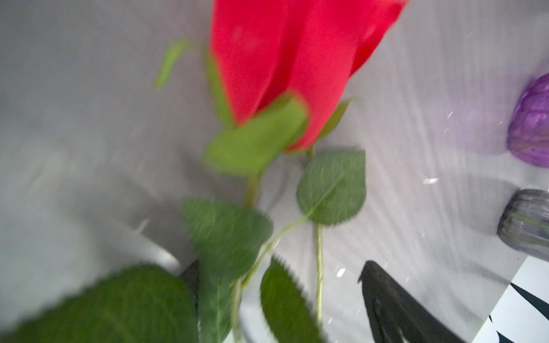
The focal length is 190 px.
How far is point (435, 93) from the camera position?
5.72 inches

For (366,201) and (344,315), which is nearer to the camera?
(366,201)

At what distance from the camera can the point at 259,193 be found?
0.101 metres

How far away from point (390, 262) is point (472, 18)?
0.199 meters

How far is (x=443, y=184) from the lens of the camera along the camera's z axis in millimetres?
193

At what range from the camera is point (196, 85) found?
74 mm

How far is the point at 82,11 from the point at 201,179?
0.060m

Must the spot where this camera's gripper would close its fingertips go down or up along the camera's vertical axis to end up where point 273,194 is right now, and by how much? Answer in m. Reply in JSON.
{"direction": "up", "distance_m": 0.036}

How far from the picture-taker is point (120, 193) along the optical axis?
2.87 inches

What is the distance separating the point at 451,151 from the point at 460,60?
0.076 metres

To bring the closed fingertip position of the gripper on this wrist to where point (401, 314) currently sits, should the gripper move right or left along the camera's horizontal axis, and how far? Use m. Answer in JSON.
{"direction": "right", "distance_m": 0.041}

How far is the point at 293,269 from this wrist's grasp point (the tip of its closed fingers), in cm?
3.8

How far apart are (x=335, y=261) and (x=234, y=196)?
0.100 meters

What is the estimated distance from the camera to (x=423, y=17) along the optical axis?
4.59 inches

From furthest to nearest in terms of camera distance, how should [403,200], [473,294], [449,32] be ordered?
[473,294]
[403,200]
[449,32]

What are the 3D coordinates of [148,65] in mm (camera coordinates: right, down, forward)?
(-46, -32, 66)

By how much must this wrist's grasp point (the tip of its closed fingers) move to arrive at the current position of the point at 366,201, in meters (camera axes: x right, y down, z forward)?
(0.064, -0.024, 0.049)

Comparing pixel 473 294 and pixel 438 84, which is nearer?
pixel 438 84

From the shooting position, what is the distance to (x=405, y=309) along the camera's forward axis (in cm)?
6.4

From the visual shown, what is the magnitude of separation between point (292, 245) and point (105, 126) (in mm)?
107

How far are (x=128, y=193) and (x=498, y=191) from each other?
1.431 feet

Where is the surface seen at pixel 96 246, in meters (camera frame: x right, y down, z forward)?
(-0.072, 0.030, 0.074)

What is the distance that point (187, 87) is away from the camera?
7.3 cm

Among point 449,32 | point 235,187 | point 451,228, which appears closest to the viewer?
point 235,187

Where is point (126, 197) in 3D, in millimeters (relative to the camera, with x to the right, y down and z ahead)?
(-60, 12, 74)

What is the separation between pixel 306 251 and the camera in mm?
129

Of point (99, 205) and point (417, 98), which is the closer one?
point (99, 205)
